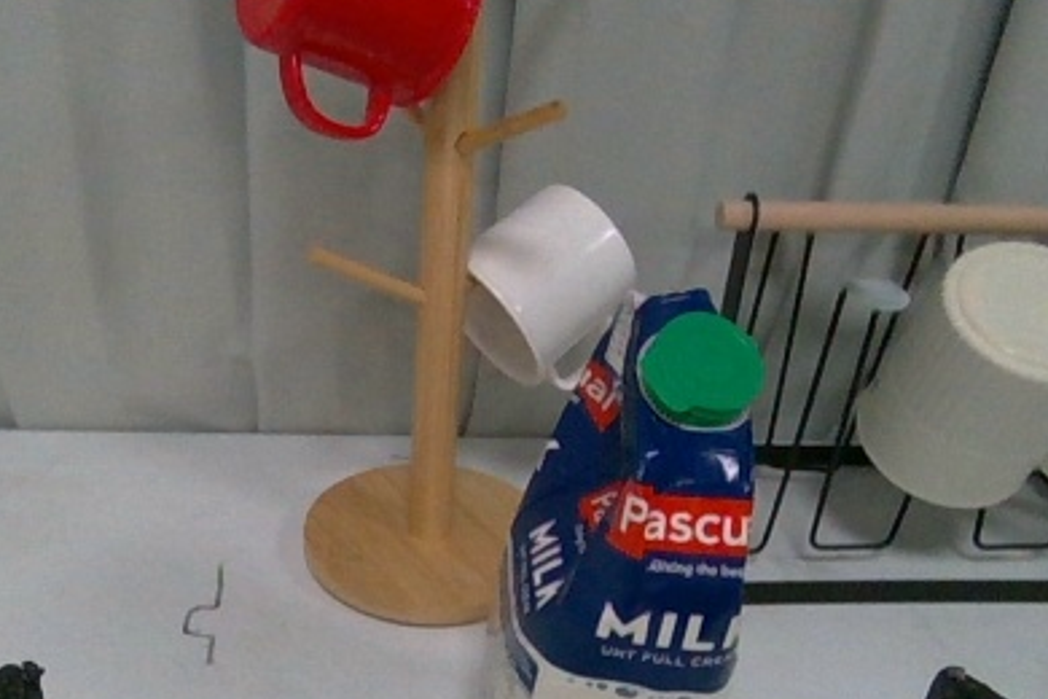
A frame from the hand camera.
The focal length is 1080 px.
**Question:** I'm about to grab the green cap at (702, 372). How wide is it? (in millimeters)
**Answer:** roughly 30 mm

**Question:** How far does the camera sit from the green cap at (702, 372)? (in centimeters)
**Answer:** 27.9 cm, roughly.

